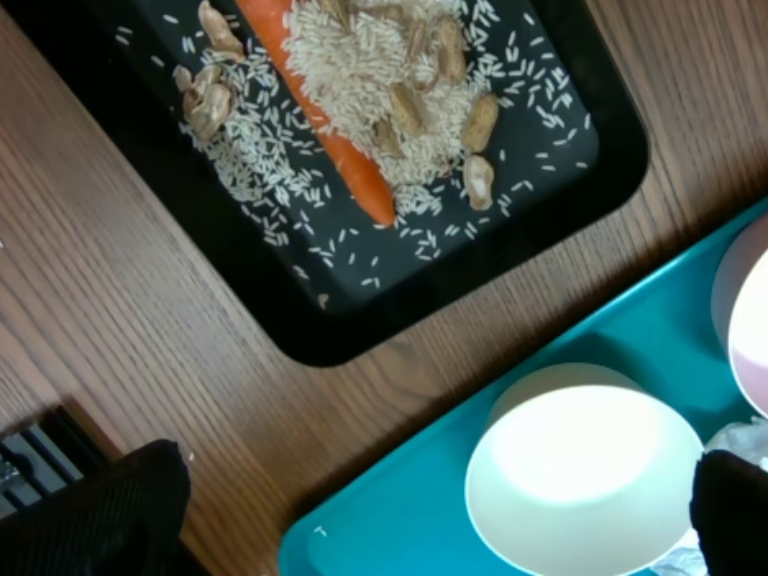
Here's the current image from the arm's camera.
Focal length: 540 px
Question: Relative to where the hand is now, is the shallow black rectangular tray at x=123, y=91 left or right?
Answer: left

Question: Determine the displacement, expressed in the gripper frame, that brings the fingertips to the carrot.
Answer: 6.9 cm left / 7.2 cm up / 16.3 cm forward

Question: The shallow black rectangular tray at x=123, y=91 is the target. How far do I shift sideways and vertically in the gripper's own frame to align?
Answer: 14.2 cm left / 4.5 cm up

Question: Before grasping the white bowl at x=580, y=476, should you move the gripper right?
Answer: yes

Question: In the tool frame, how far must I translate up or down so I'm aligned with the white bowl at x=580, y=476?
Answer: 16.4 cm down

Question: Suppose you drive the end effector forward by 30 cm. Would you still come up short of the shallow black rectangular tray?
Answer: no

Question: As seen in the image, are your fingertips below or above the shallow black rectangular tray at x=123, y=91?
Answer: below

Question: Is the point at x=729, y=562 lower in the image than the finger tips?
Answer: yes

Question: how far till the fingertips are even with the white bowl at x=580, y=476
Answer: 15.6 cm

